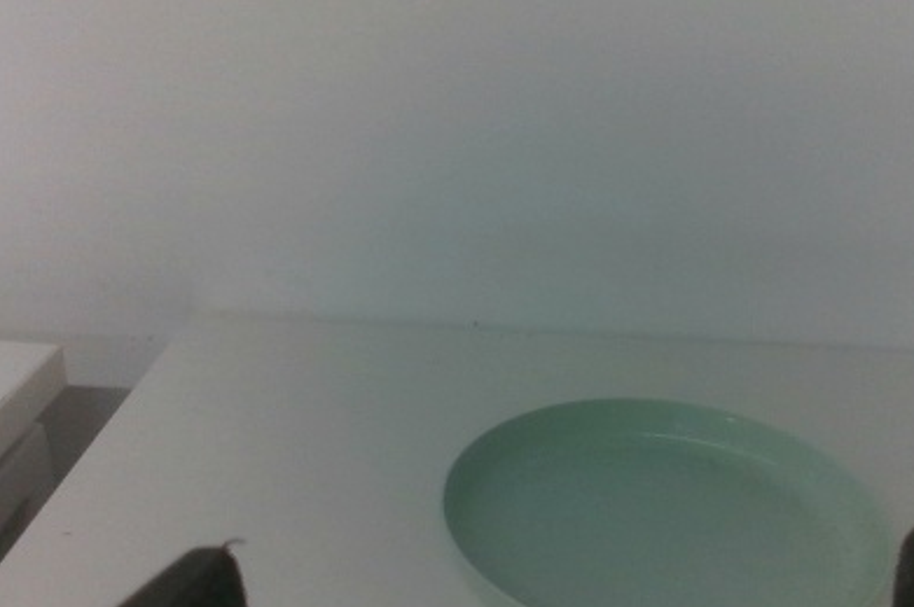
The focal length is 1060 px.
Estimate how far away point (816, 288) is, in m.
0.648
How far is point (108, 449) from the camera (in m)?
0.511
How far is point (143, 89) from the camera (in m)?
0.599
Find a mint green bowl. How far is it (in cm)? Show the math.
Position in the image: (674, 542)
Opposite edges: (454, 539), (887, 539)
Size in the image = 887 − 454 = 433 px
True size ≈ 18.8 cm
Distance from the camera = focal length × true size / size in the image = 1060 × 18.8 / 433 = 46.0 cm
